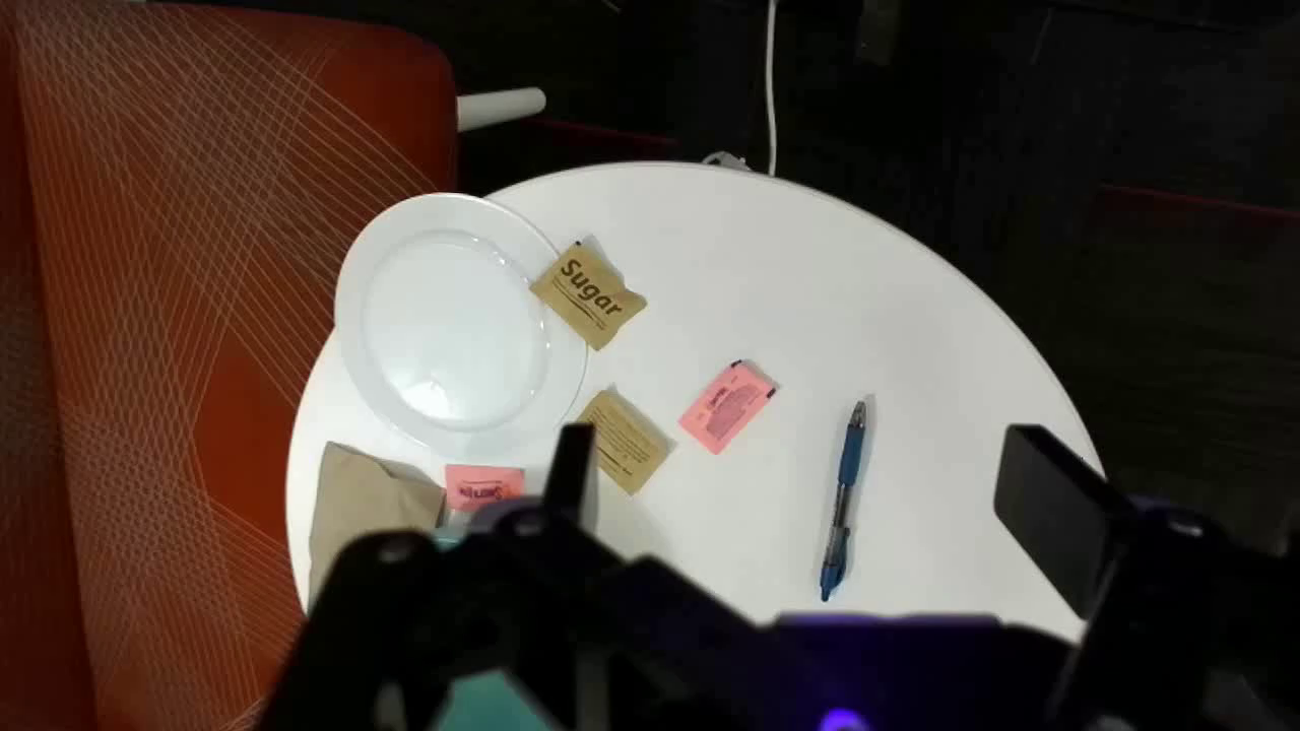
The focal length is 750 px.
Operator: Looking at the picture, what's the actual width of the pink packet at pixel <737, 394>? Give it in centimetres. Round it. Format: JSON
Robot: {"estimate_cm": 3}
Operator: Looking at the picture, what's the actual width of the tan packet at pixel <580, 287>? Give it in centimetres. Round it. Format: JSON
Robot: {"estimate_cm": 6}
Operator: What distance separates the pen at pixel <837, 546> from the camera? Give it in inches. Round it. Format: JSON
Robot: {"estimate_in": 19}
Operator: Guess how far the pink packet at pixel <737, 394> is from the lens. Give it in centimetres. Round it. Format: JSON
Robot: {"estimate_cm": 48}
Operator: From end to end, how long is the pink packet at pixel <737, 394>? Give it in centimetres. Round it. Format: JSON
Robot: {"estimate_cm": 6}
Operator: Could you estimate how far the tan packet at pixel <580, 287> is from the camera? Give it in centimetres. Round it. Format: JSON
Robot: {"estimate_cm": 47}
